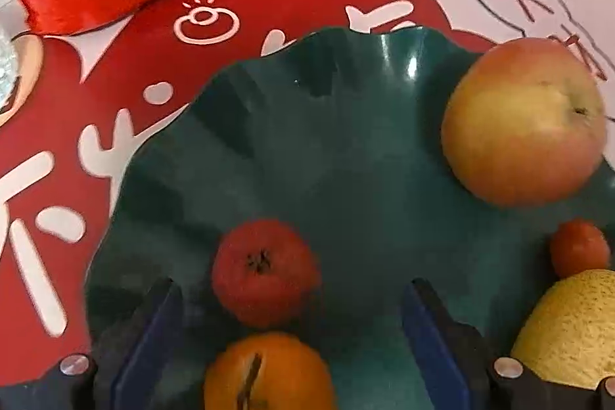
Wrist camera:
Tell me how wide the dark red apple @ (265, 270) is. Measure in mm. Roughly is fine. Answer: 34 mm.
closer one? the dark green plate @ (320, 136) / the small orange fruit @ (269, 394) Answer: The small orange fruit.
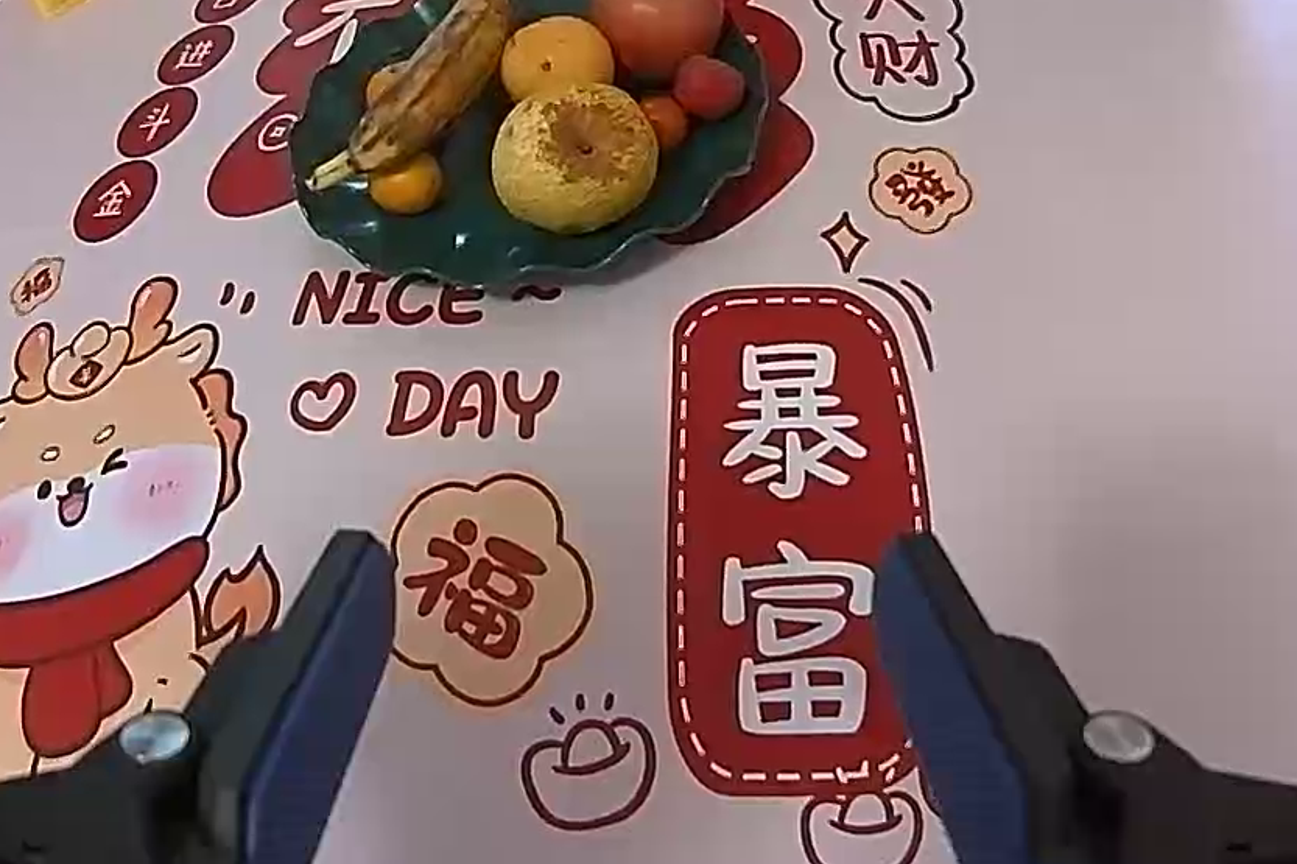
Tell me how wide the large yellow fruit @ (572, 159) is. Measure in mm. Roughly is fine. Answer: 72 mm.
